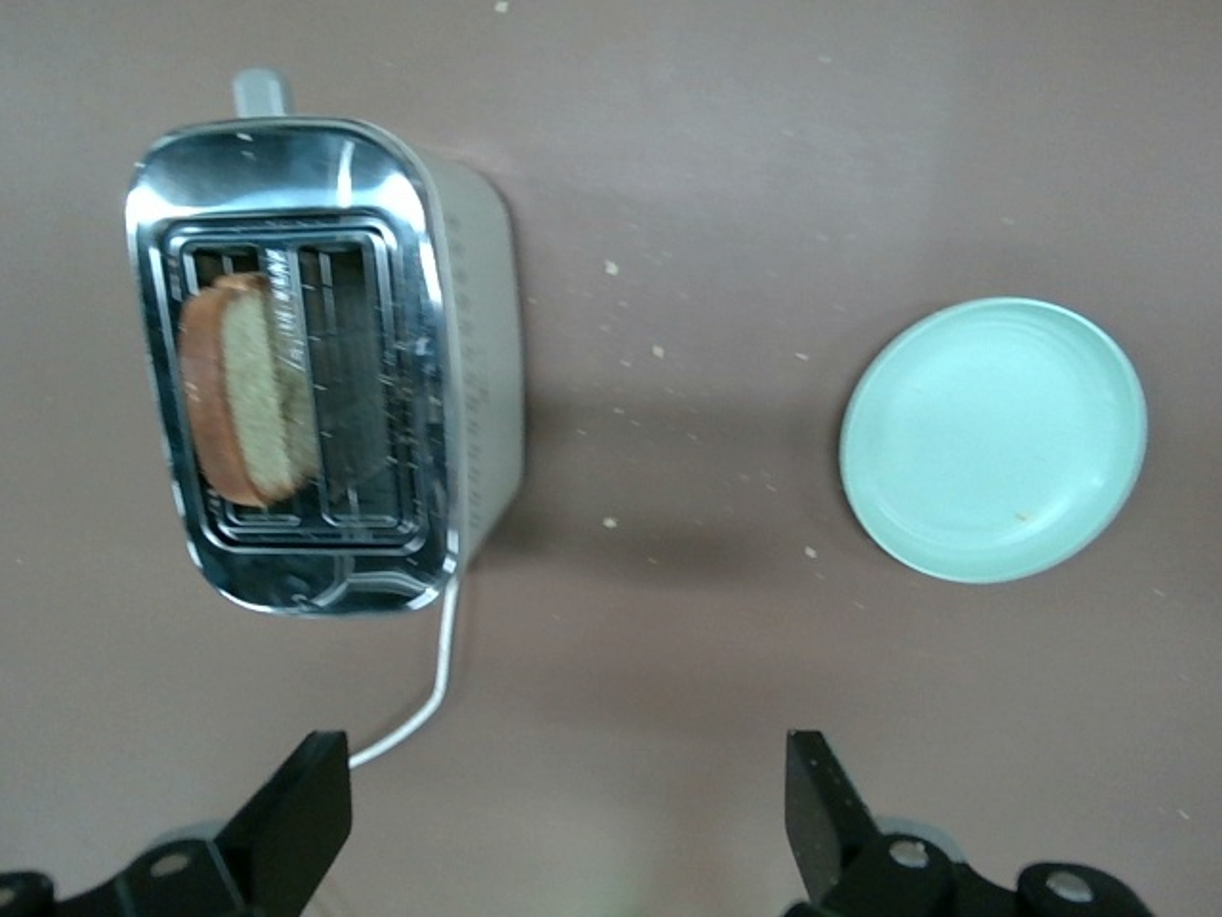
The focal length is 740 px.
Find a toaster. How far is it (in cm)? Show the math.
Position in the image: (379, 243)
Endpoints: (308, 117), (355, 612)
Size in pixels = sqrt((355 - 308)^2 + (612 - 117)^2) = 497 px
Physical size ≈ 24.1 cm
Depth = focal length * physical size / size in pixels = 740 * 24.1 / 497 = 35.9 cm
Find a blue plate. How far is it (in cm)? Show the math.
Position in the image: (995, 430)
Endpoints: (841, 440), (1144, 440)
Size in pixels = 1144 - 841 = 303 px
Physical size ≈ 20.0 cm
Depth = focal length * physical size / size in pixels = 740 * 20.0 / 303 = 48.8 cm
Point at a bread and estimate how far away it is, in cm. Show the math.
Position in the image: (243, 381)
Endpoints: (230, 275), (264, 506)
Size in pixels = sqrt((264 - 230)^2 + (506 - 275)^2) = 233 px
Physical size ≈ 10.7 cm
Depth = focal length * physical size / size in pixels = 740 * 10.7 / 233 = 34.0 cm
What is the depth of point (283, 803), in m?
0.121
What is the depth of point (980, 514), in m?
0.530
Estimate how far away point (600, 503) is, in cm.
55.6
